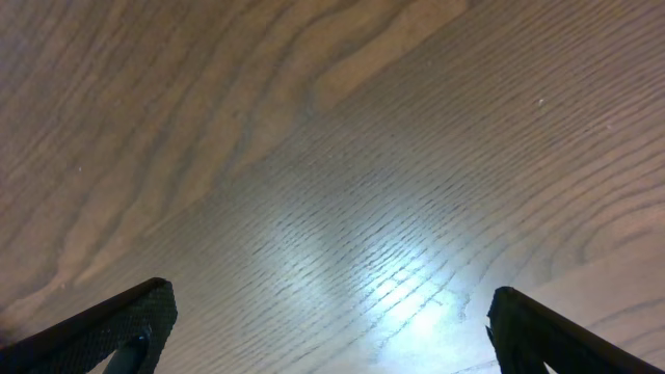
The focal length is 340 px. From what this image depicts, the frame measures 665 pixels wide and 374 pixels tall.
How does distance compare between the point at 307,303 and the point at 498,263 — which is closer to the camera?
the point at 498,263

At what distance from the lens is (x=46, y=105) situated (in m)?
0.21

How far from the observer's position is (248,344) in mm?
257

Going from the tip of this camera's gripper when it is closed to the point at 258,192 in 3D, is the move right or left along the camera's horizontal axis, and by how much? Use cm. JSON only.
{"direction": "left", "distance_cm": 4.5}

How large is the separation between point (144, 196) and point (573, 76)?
0.875 feet

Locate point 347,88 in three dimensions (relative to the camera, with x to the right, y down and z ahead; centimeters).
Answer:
(1.0, -5.5, 19.2)

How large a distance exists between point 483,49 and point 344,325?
0.20m

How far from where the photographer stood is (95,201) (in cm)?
22.7

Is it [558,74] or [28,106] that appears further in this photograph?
[28,106]

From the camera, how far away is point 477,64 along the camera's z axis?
183 mm

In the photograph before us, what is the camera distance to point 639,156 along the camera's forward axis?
0.628 feet

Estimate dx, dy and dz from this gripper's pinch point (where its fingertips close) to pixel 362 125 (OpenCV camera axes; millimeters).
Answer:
(19, -70, 103)

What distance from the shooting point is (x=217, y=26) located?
0.612 feet

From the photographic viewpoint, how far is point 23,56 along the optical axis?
199mm

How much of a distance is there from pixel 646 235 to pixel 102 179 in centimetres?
34.8

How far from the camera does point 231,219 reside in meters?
0.22

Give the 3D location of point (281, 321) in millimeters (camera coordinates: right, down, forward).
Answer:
(-36, 100, 247)

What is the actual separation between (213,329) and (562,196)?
0.842ft

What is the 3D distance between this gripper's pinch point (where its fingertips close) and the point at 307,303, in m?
0.15

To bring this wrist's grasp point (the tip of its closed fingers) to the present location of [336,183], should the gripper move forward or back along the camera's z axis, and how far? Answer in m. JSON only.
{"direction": "forward", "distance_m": 0.116}

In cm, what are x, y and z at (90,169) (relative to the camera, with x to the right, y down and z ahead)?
(-15.7, -1.0, 21.9)

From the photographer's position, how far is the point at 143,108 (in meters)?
0.20

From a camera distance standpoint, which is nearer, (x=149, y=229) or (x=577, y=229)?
(x=577, y=229)

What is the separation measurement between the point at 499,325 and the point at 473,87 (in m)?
0.14

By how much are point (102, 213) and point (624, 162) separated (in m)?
0.33
